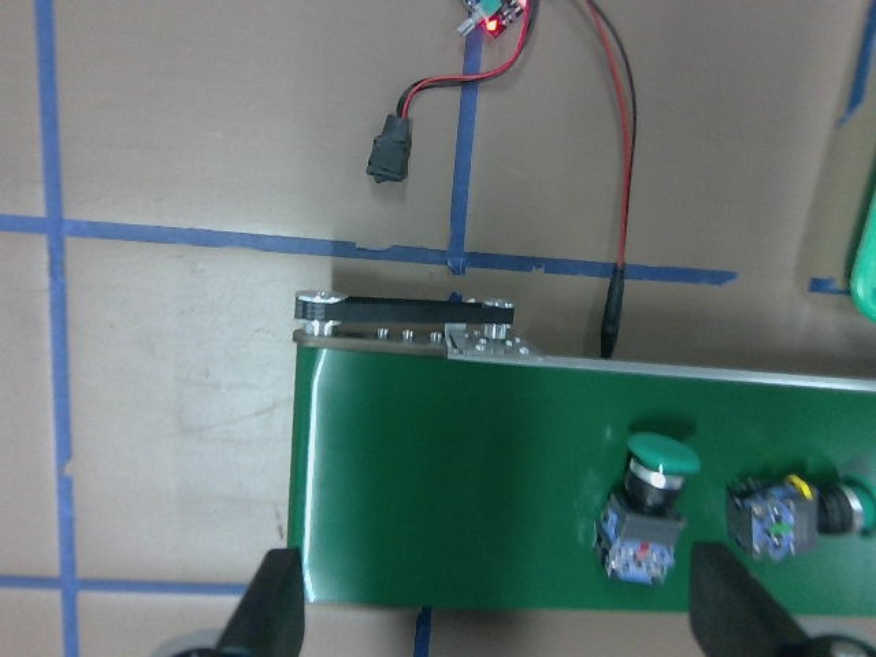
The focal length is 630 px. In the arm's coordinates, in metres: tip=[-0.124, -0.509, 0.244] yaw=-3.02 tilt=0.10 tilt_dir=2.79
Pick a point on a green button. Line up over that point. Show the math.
Green button: at (659, 452)
Where the gripper would land: (436, 386)
Gap right in the picture: about 0.118 m
Gap up in the picture: about -0.040 m
Picture right, in the arm's axes = (cos(yaw), sin(yaw)) = (cos(-3.02), sin(-3.02)) = (-0.993, -0.121)
Picture up, in the arm's axes = (-sin(yaw), cos(yaw)) = (0.121, -0.993)
Move = gap right * picture right + gap up * picture up = 0.118 * (-0.993, -0.121) + (-0.040) * (0.121, -0.993) = (-0.122, 0.025) m
Target = tip + move = (-0.124, -0.509) + (-0.122, 0.025) = (-0.246, -0.484) m
Distance to move = sqrt((-0.122)^2 + 0.025^2) = 0.125 m
Lined up before the move (within 0.02 m)? 0.125 >= 0.02, so no
